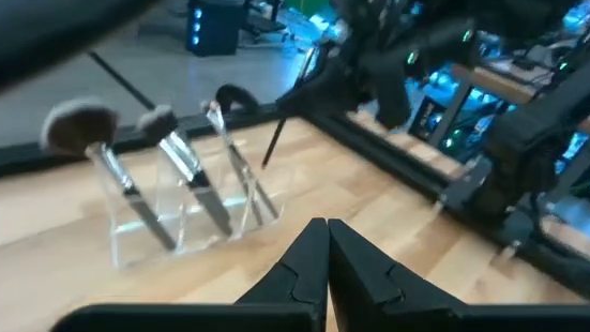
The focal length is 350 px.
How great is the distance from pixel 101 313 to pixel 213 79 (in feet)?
9.989

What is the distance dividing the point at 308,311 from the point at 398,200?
50.3 cm

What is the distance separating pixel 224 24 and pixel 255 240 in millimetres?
3294

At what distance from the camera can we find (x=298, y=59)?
4.024 meters

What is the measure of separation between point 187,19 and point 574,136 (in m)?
3.375

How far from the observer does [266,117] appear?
2.003 ft

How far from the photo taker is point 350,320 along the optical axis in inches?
3.03

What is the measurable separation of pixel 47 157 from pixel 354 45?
0.364 metres

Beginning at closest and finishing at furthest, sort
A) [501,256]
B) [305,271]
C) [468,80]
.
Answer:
[305,271] < [501,256] < [468,80]

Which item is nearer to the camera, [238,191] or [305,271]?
[305,271]

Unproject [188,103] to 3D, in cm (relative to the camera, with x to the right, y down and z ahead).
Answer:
(-74.4, -43.9, 245.2)

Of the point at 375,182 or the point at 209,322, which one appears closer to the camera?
the point at 209,322

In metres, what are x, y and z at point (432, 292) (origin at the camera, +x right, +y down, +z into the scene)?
(0.025, 0.023, 0.061)

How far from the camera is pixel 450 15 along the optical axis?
327 millimetres

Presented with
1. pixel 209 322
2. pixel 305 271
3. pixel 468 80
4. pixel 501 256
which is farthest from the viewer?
pixel 468 80

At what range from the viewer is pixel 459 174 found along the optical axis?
2.071 ft

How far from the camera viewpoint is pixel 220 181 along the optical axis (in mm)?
451

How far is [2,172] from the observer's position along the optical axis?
368 millimetres

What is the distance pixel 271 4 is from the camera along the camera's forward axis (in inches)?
170.38

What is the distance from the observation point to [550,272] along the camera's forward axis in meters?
0.442

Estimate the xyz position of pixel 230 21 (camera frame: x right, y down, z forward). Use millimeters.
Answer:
(-607, -1363, 3315)

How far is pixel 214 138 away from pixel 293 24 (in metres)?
4.582
